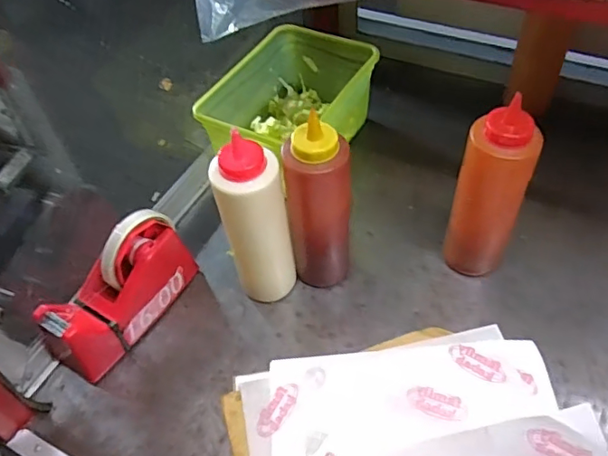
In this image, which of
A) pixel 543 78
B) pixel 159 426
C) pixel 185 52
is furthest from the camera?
pixel 185 52

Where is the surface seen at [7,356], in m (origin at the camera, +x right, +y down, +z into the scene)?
(-0.273, 0.118, 0.500)

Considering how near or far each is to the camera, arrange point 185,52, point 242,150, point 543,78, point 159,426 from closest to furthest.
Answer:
1. point 242,150
2. point 159,426
3. point 543,78
4. point 185,52

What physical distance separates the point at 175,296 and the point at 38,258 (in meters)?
2.012

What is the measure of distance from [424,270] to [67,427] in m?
0.386

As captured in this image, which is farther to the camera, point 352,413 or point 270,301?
point 270,301

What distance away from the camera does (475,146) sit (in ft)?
1.525

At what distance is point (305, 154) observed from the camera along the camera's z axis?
1.469 feet

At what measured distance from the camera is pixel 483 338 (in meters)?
0.514

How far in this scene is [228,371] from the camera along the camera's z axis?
20.83 inches

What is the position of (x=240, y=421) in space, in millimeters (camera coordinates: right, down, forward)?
(-58, 175, 491)

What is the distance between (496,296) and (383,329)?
121mm

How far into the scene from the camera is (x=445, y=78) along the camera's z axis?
78.9 centimetres

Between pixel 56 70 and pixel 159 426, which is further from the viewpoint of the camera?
pixel 56 70

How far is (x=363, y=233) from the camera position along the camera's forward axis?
2.024 ft

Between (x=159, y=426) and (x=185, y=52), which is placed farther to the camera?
(x=185, y=52)

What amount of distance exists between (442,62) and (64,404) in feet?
2.165

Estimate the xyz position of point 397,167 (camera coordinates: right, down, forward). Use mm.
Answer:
(119, -77, 690)

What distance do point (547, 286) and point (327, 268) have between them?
0.227 m

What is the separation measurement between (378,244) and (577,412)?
10.14 inches

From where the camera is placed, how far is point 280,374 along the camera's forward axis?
20.22 inches

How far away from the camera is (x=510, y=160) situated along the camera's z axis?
0.460 meters

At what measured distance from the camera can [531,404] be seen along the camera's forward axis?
0.473 m
